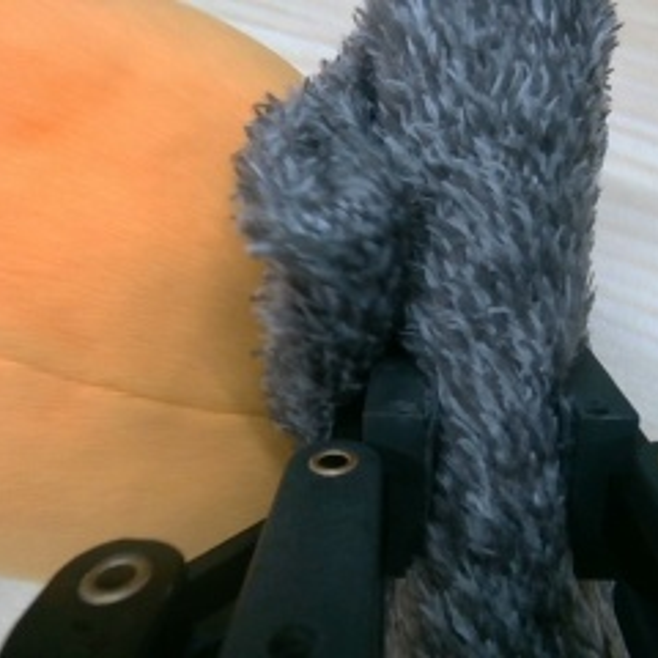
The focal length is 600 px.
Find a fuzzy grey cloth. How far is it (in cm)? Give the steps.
Location: (464, 206)
Opposite edges: (263, 323), (584, 330)
Size in pixels = sqrt((584 - 263)^2 + (330 - 323)^2) = 321 px
True size ≈ 4.7 cm
Depth = focal length * true size / size in pixels = 600 * 4.7 / 321 = 8.8 cm
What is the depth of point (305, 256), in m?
0.082
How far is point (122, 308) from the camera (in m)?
0.133
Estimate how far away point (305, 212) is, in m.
0.081
